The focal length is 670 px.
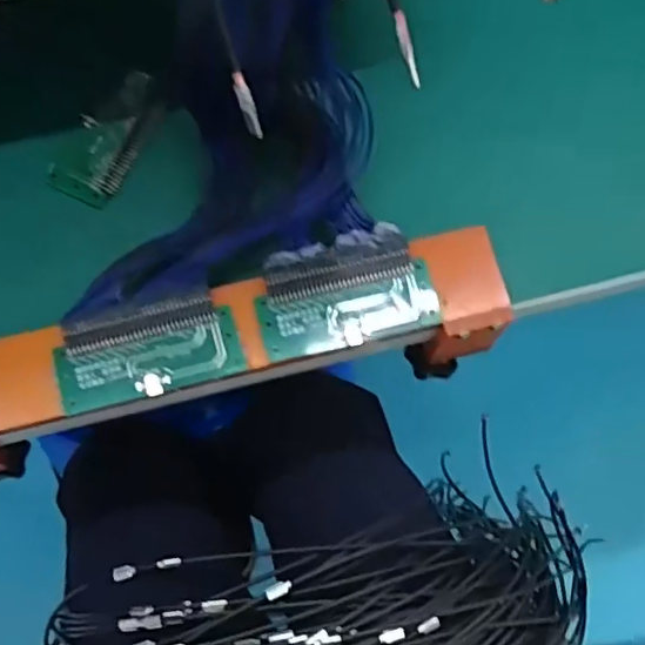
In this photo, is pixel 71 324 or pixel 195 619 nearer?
pixel 71 324

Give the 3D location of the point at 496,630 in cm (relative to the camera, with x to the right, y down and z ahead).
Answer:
(11.9, 21.0, 43.4)

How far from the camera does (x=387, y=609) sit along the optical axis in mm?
415

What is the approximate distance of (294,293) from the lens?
374 mm

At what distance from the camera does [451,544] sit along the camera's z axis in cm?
46.3

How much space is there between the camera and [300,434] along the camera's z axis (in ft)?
1.753

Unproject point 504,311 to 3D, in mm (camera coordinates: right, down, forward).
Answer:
(100, -4, 380)

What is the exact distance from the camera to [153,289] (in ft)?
1.206

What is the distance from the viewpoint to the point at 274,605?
40.9 cm

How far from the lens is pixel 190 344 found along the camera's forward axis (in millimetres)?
361

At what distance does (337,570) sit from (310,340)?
0.166 m

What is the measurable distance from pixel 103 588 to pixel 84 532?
49mm

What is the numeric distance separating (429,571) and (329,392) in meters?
0.165

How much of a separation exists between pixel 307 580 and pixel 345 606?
0.030m

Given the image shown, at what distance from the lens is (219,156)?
15.60 inches

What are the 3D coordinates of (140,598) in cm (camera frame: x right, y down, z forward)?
(-12.5, 18.7, 42.8)

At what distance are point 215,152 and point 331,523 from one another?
301mm

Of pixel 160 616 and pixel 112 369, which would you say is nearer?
pixel 112 369

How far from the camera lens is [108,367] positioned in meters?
0.354

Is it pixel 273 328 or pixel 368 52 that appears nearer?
pixel 273 328

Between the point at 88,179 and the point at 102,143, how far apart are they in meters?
0.024
